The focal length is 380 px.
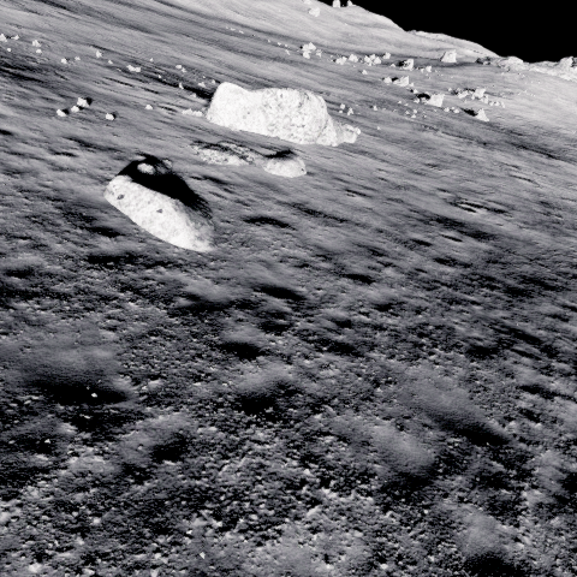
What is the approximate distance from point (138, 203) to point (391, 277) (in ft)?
20.8

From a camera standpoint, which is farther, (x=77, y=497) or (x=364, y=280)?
(x=364, y=280)

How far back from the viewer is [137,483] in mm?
4205

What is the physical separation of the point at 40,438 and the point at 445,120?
140ft

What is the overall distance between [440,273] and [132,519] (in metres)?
9.45

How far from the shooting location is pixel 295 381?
6.04m

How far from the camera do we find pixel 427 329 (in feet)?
27.2

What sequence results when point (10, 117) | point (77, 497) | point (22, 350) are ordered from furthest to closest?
point (10, 117), point (22, 350), point (77, 497)

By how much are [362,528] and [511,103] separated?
74.1 meters

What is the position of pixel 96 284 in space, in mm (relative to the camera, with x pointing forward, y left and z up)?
(6592, 3329, 90)

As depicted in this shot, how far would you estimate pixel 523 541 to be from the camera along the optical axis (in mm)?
5011

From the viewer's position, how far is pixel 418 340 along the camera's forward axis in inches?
310

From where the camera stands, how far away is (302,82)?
114 ft

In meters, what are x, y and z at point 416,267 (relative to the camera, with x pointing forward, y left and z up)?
(10.74, -3.54, 0.62)

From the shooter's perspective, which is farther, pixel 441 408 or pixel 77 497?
pixel 441 408

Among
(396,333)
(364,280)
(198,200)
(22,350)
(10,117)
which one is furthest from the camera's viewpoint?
(10,117)

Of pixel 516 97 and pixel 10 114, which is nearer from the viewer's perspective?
pixel 10 114

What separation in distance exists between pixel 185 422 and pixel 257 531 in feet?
4.95

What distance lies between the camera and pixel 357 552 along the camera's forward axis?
431 cm

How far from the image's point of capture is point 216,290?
24.2 feet

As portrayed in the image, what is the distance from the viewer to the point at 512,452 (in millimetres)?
6165

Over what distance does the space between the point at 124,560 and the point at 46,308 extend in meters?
3.80

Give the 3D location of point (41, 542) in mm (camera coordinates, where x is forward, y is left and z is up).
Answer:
(3562, 2229, -2275)
